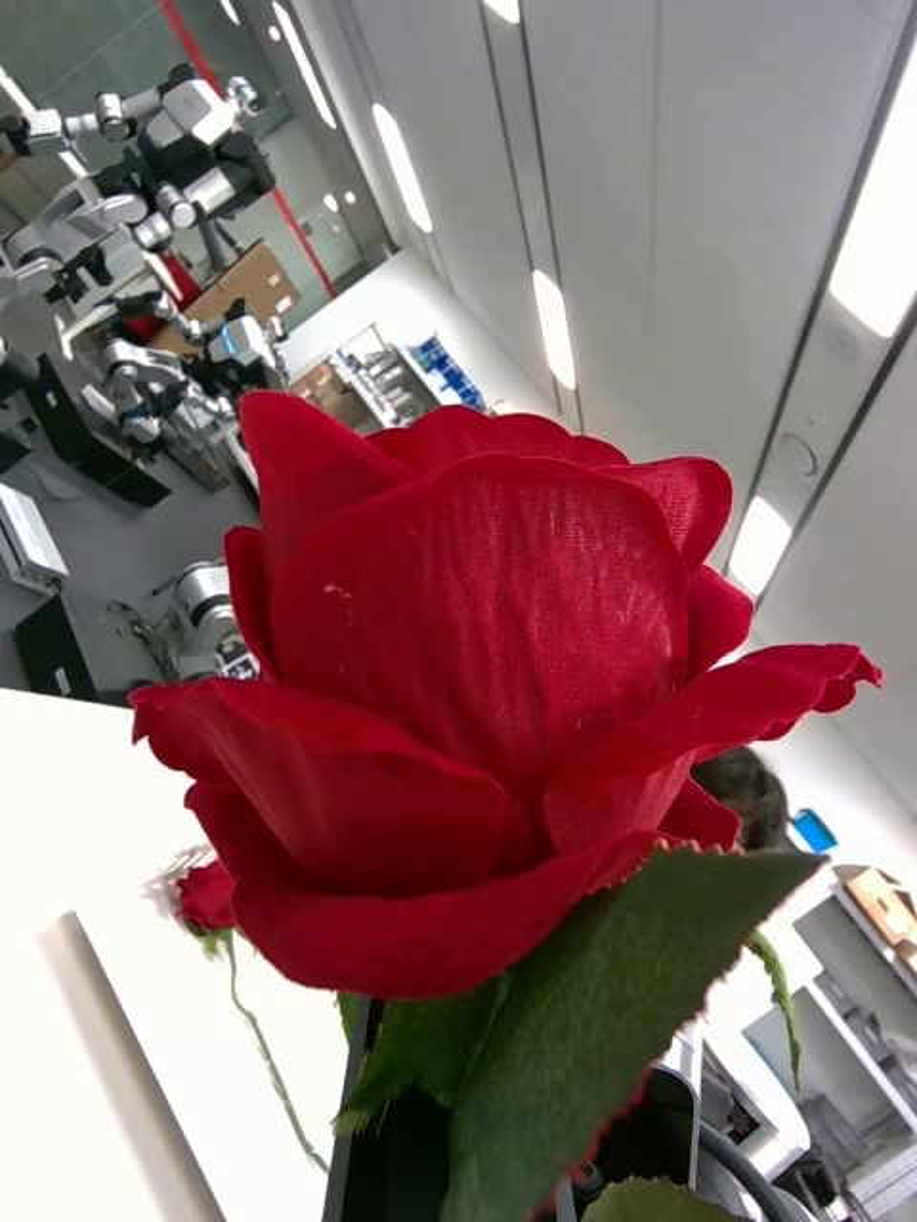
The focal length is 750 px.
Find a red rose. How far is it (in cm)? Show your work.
Location: (205, 898)
Edge pixels: (204, 868), (207, 931)
Span in the image = √((207 − 204)² + (931 − 868)²) = 63 px
Real span ≈ 5.7 cm
Distance from the camera = focal length × real span ÷ span in the image = 750 × 5.7 ÷ 63 = 67.9 cm
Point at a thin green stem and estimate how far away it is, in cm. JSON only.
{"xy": [277, 1083], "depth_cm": 64.2}
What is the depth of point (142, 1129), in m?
0.503
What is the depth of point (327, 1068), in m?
0.719
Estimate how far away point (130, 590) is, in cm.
304.7
